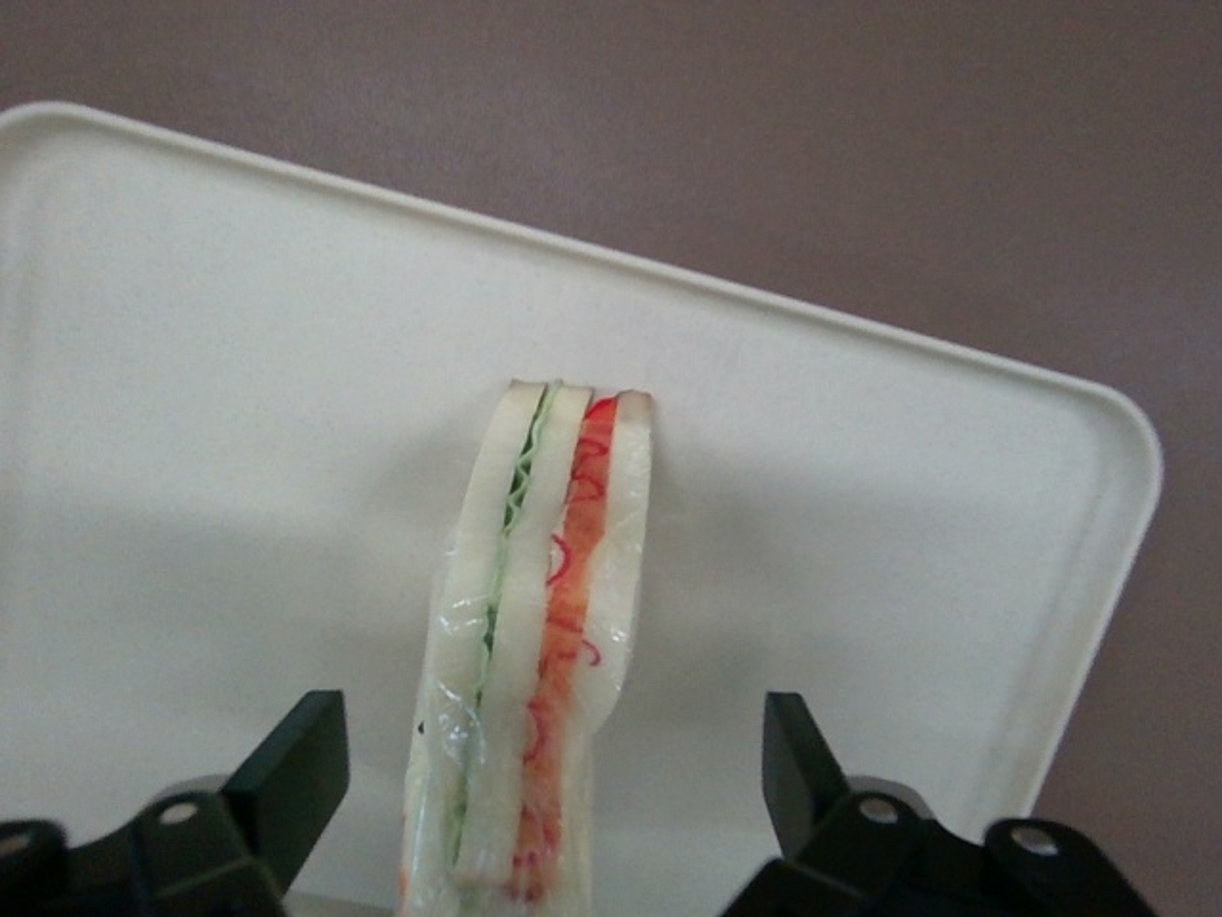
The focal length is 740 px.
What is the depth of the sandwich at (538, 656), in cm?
17.6
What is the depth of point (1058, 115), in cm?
22.9
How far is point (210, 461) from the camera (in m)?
0.237
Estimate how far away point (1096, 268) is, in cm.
23.8
